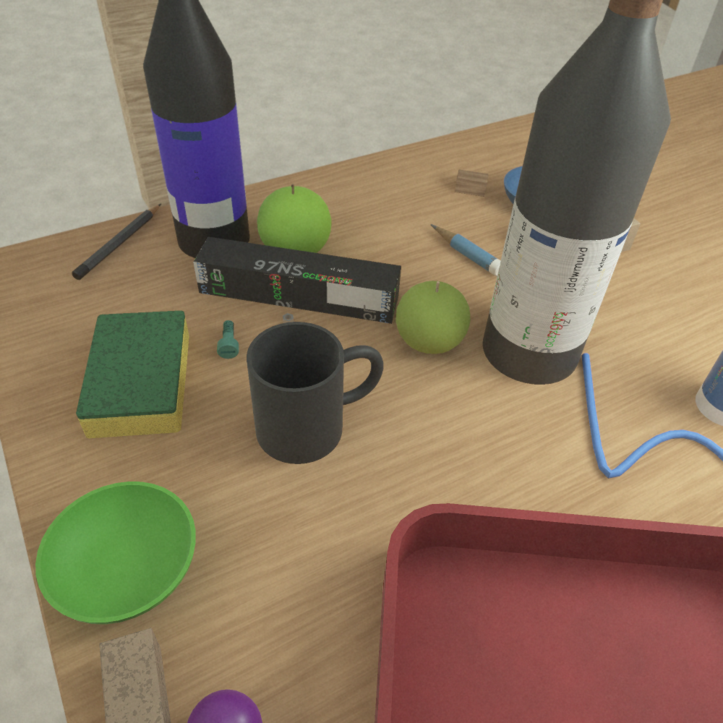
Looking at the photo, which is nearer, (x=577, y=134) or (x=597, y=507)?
(x=577, y=134)

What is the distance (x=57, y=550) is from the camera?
458 millimetres

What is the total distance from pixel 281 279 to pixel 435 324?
154mm

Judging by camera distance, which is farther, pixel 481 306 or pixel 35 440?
pixel 481 306

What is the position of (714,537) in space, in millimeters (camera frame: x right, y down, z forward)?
(232, 116, 449)

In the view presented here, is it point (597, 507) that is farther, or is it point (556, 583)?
point (597, 507)

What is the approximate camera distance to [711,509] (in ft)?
1.698

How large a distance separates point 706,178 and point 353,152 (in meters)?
1.554

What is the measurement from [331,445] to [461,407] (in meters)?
0.119

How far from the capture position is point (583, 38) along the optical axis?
2.993m

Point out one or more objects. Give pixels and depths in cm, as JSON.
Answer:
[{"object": "mug", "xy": [306, 410], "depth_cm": 48.7}, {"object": "sponge", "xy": [135, 375], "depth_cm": 55.0}]

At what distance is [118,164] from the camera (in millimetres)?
2157

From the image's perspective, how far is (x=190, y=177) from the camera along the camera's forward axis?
2.080 ft

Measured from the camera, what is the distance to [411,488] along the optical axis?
521 millimetres

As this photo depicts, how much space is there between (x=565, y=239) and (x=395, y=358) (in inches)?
7.51

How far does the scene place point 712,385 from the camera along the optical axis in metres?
0.565

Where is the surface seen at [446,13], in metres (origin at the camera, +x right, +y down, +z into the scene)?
(0.391, -1.604, 3.145)

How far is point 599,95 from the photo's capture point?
426 mm
